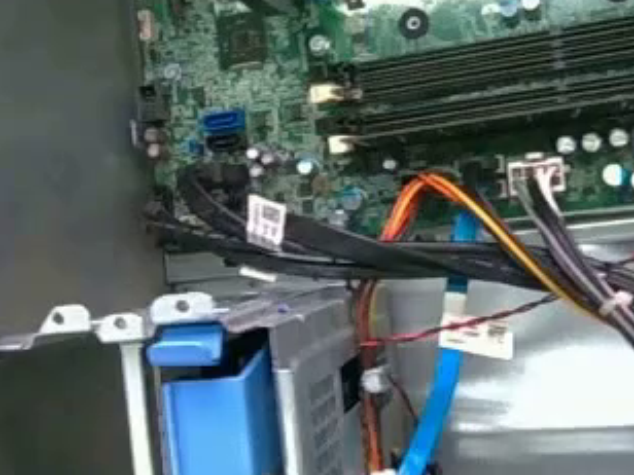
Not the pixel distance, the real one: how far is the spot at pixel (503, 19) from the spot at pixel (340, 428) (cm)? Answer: The distance is about 16.7 cm.
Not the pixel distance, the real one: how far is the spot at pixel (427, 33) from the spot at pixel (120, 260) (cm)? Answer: The distance is about 14.9 cm.
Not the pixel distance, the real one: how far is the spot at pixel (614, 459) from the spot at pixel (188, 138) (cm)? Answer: The distance is about 21.6 cm.
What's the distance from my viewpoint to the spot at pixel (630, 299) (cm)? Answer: Somewhere near 25.3 cm.
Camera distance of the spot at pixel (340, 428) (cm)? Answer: I'd say 25.0 cm.
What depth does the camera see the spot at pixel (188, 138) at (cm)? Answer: It's 34.9 cm away.
